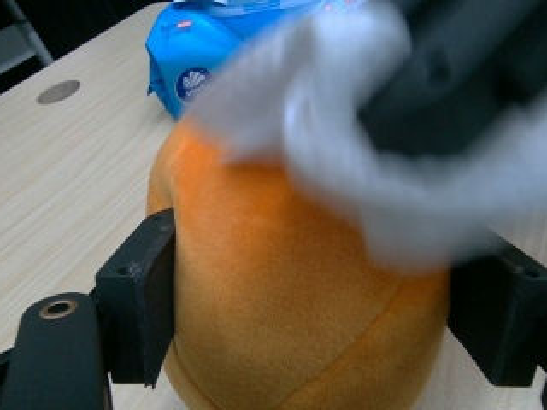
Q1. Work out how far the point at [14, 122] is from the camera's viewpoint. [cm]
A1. 38.4 cm.

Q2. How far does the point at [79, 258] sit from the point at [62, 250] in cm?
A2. 1.9 cm.

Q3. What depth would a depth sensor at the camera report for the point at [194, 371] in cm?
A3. 7.9 cm.

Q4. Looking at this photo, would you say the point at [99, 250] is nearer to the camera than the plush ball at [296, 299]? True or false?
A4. False.

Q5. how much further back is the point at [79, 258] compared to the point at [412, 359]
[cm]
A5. 15.9 cm.

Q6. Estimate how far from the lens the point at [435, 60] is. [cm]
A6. 5.0 cm.

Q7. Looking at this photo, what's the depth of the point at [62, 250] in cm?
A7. 24.4 cm.

